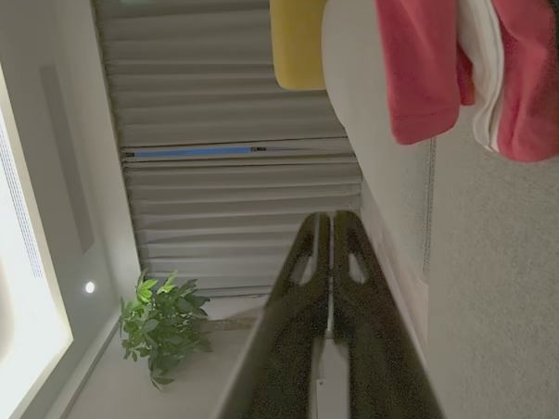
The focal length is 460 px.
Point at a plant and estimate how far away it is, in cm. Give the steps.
Pixel: (160, 324)
Opposite edges: (162, 282), (166, 384)
Size in the image = √((166 − 162)² + (384 − 282)²) = 102 px
Physical size ≈ 75.5 cm
Depth = focal length × physical size / size in the image = 460 × 75.5 / 102 = 340.5 cm
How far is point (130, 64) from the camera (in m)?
3.590
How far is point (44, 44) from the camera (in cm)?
323.9
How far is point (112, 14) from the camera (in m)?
3.465
